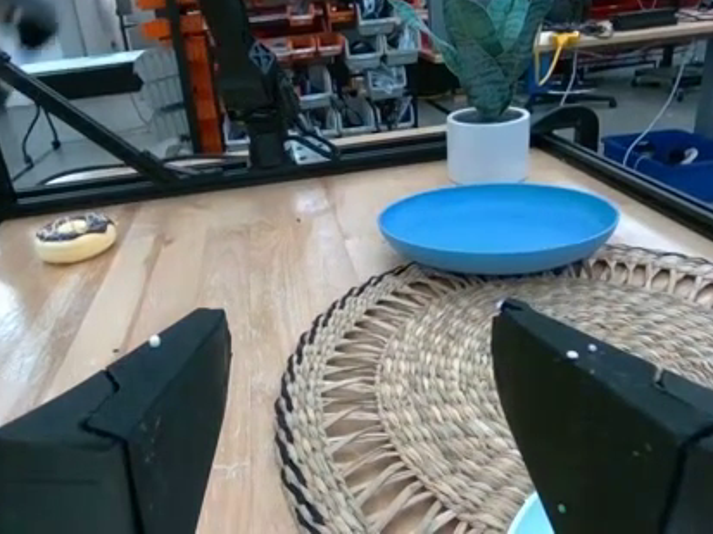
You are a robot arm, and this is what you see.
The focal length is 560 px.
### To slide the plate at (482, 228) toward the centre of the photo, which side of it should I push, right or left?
right

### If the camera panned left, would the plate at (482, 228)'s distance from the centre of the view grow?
yes

